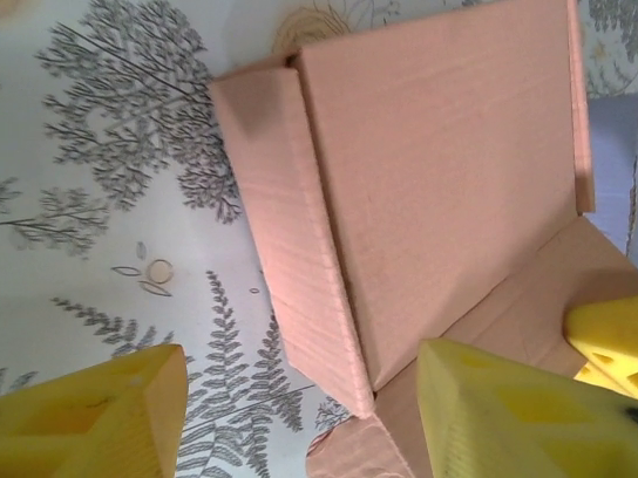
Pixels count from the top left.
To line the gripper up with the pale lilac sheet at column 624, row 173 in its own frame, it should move 18.9cm to the right and 3.0cm down.
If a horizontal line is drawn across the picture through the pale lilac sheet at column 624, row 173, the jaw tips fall below it.
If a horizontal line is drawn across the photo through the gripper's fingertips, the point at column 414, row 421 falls below it.
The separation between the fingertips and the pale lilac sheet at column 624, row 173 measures 25.7cm.
